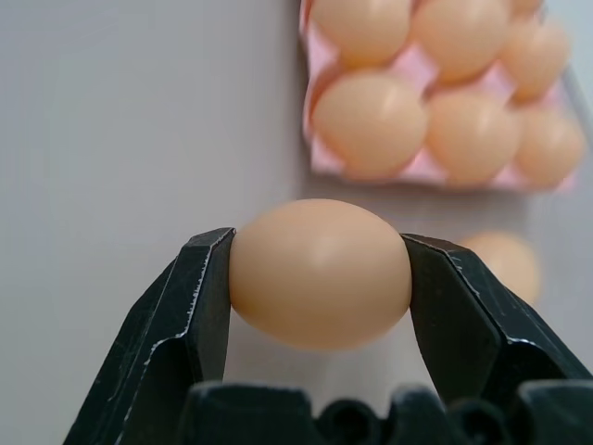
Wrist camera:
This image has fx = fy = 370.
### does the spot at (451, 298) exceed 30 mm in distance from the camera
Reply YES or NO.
YES.

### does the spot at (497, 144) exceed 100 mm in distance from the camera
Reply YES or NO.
YES.

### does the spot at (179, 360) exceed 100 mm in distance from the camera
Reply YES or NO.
NO.

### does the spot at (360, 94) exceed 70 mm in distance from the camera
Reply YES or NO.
YES.

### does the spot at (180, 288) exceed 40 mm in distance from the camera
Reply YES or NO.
YES.

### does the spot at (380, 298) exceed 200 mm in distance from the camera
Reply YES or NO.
NO.

